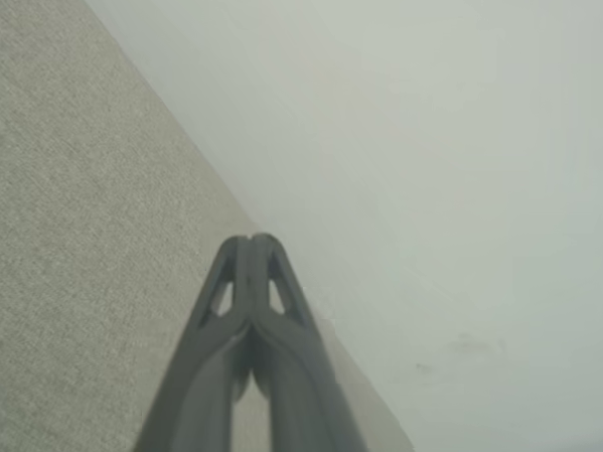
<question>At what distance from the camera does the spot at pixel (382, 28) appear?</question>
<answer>Around 0.579 meters</answer>
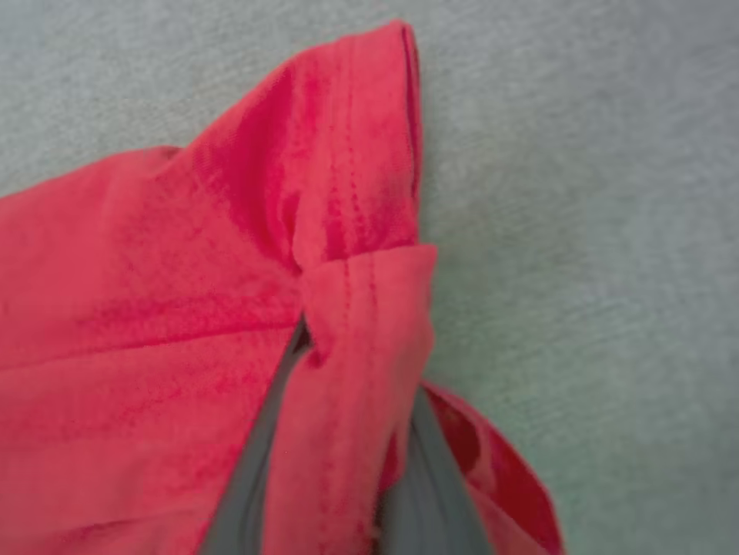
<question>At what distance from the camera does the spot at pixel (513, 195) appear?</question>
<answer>Around 0.110 meters</answer>
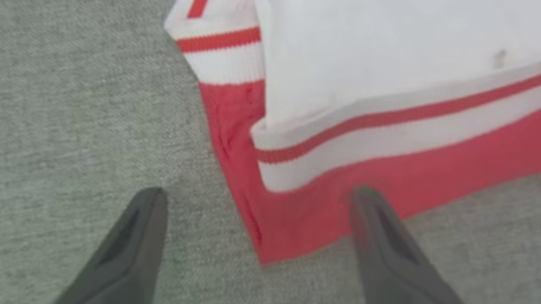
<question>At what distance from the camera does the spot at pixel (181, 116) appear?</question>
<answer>Around 0.125 meters</answer>
